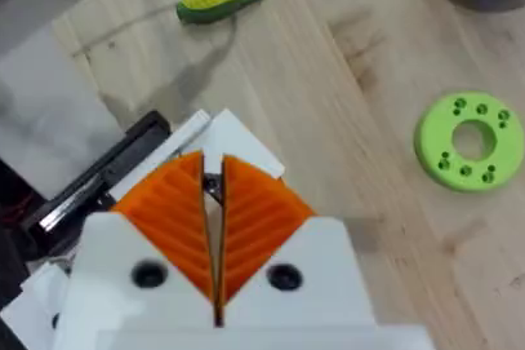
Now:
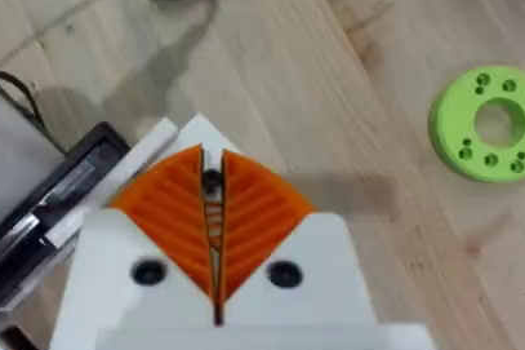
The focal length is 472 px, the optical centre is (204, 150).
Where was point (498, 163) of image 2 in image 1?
[471, 174]
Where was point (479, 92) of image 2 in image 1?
[456, 113]
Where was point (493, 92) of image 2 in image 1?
[468, 114]
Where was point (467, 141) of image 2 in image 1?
[445, 154]
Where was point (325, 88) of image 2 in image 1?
[327, 105]
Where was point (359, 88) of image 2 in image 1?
[355, 106]
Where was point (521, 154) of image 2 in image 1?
[491, 167]
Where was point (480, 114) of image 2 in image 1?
[457, 132]
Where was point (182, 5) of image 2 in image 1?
[208, 30]
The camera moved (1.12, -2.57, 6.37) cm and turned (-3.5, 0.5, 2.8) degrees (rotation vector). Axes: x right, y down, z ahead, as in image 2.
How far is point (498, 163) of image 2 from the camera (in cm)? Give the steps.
Match in image 1: (471, 174)
Lens distortion: small
With the camera's turn undone = (471, 174) rotated by (3.5, -0.5, -2.8) degrees = (466, 132)
Disparity in x = 466 − 498 = -32 px
Pixels from centre = 466 − 204 = 262 px
Depth = (focal length × move right − pixels from centre × move ahead) ÷ disparity = (472 × 1.12 − 262 × 6.37) ÷ (-32) = (528.64 − 1668.94) ÷ (-32) = -1140.3 ÷ (-32) = 35.6 cm
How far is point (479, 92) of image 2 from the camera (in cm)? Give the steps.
Match in image 1: (456, 113)
Lens distortion: small
With the camera's turn undone = (456, 113) rotated by (3.5, -0.5, -2.8) degrees = (450, 72)
Disparity in x = 450 − 479 = -29 px
Pixels from centre = 450 − 204 = 246 px
Depth = (focal length × move right − pixels from centre × move ahead) ÷ disparity = (472 × 1.12 − 246 × 6.37) ÷ (-29) = (528.64 − 1567.02) ÷ (-29) = -1038.38 ÷ (-29) = 35.8 cm
